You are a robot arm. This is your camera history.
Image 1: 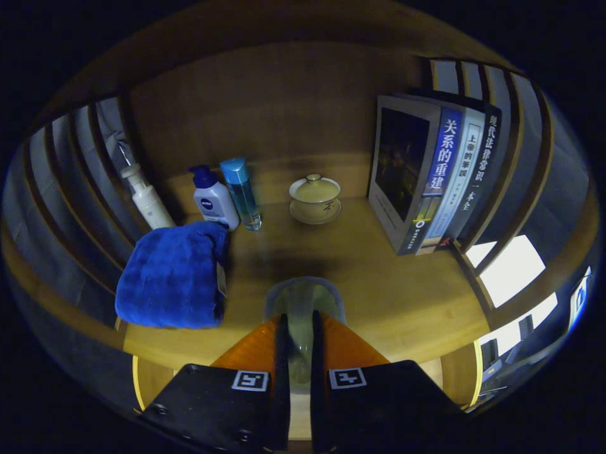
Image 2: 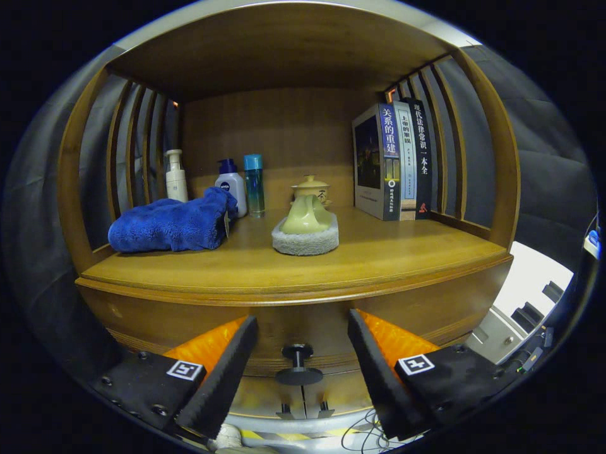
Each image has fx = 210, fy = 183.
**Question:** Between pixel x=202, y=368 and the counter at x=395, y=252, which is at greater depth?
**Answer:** counter at x=395, y=252

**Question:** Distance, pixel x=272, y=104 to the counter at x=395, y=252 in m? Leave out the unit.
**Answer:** 0.474

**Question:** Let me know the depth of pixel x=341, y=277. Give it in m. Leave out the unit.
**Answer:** 0.162

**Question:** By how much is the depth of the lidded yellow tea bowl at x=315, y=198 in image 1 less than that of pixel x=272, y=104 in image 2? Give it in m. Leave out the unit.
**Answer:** 0.111

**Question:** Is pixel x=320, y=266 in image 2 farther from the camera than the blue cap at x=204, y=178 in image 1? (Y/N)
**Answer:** N

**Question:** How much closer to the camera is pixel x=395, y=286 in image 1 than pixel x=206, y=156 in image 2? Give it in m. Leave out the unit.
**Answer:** 0.201

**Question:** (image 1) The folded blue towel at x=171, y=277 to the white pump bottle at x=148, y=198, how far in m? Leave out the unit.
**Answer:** 0.173

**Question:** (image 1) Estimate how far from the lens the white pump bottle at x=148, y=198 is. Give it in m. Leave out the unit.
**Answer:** 0.275

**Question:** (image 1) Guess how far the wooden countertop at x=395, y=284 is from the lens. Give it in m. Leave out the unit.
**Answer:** 0.252

